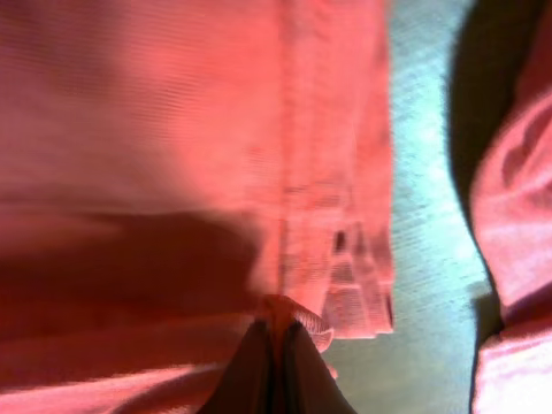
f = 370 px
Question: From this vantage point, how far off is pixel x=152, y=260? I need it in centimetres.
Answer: Maybe 11 centimetres.

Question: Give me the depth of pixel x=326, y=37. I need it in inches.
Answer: It's 3 inches away.

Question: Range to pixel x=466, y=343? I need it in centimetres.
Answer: Looks like 17 centimetres.

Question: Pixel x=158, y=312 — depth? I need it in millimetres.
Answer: The depth is 126 millimetres.

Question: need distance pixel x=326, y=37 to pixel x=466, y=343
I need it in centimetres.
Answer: The distance is about 16 centimetres.

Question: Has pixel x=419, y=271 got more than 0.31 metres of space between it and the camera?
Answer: no

